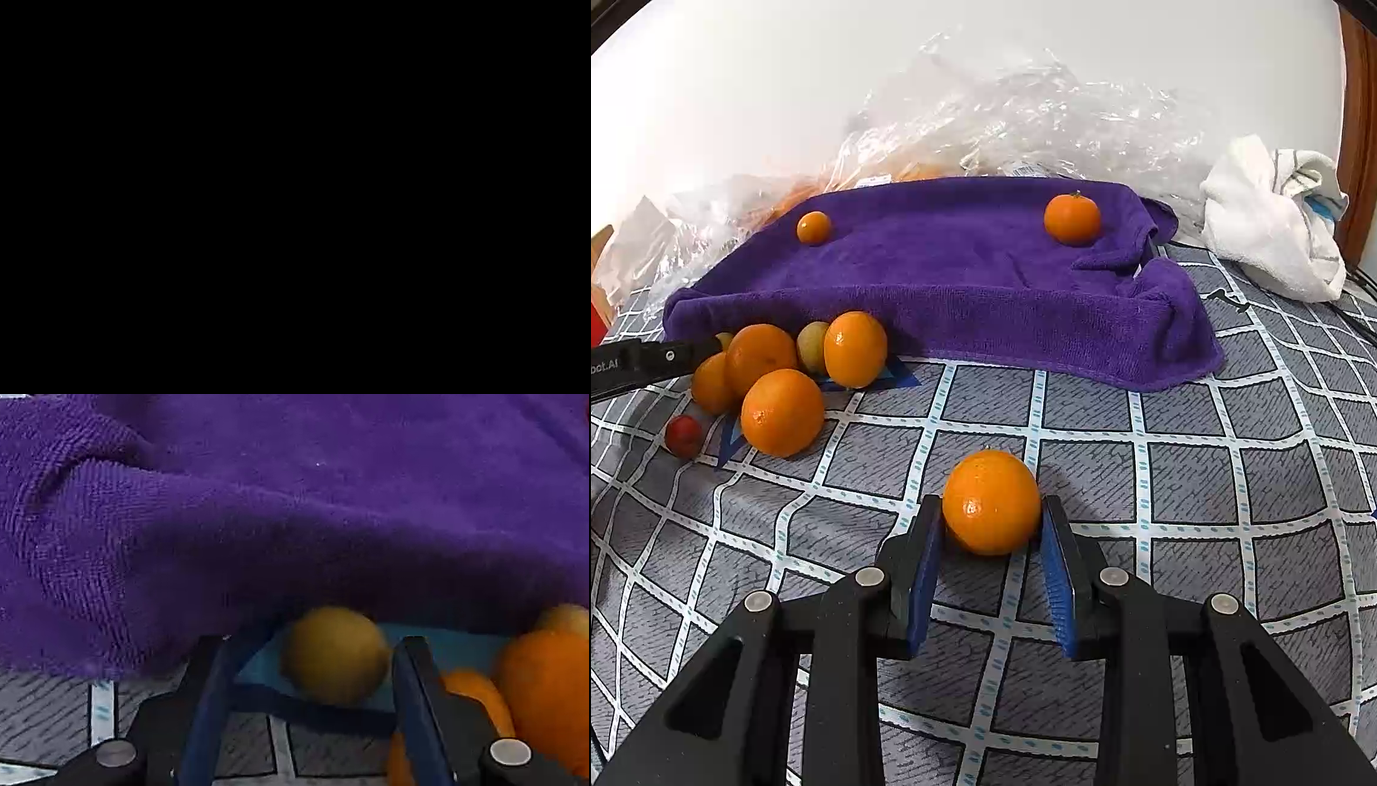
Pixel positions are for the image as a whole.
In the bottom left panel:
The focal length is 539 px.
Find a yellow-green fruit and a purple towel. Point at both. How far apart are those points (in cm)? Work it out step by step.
Yellow-green fruit: at (334, 656), depth ≈ 12.2 cm
Purple towel: at (365, 451), depth ≈ 19.6 cm
Gap across the image ≈ 5.8 cm
Depth gap = 19.6 - 12.2 = 7.4 cm
Straight-line distance = √(gap across the image² + depth gap²) = √(5.8² + 7.4²) = 9.4 cm
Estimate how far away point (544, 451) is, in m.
0.25
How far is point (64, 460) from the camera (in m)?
0.10
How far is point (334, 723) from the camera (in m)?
0.13
